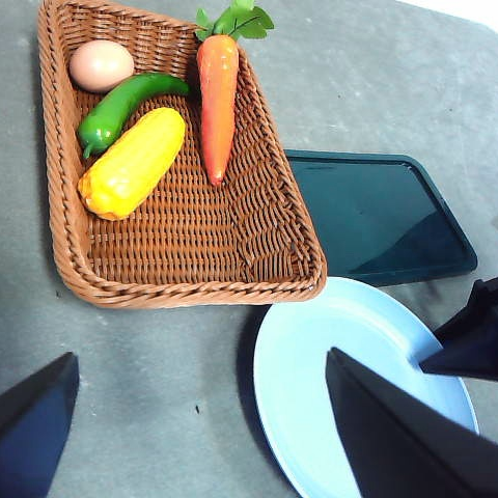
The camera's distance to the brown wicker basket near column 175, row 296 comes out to 11.4in.
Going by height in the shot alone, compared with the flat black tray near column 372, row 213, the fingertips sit lower.
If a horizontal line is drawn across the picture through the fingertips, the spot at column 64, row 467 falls below it.
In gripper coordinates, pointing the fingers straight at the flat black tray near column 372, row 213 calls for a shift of 7.1in right and 2.8in down.
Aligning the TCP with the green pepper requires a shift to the left.
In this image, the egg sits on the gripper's left.
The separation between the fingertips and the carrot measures 13.7in.
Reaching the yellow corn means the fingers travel 2.1in left, 0.4in up and 9.2in forward.
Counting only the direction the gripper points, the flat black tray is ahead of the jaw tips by 15.2in.
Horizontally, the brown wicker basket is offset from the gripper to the left.
